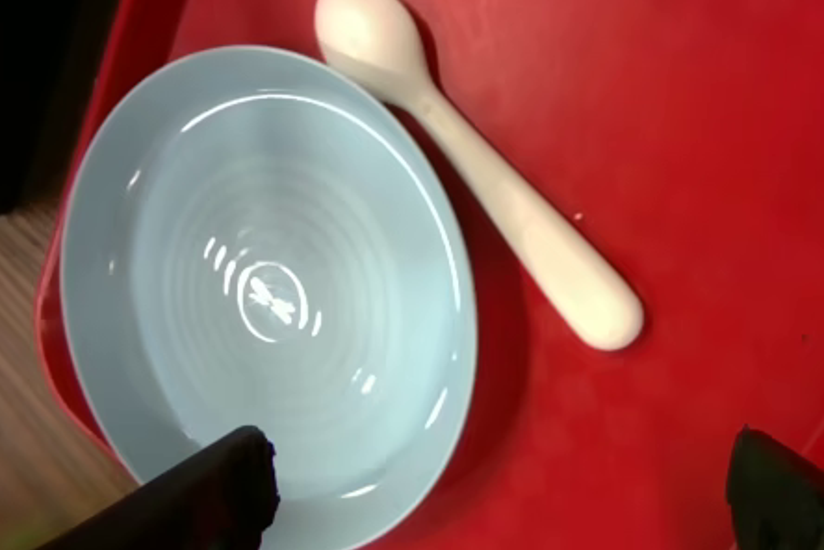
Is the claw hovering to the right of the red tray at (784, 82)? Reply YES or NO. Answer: NO.
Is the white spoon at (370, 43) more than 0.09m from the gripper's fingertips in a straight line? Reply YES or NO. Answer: YES.
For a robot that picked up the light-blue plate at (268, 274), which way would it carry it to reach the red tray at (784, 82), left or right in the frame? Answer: Right.
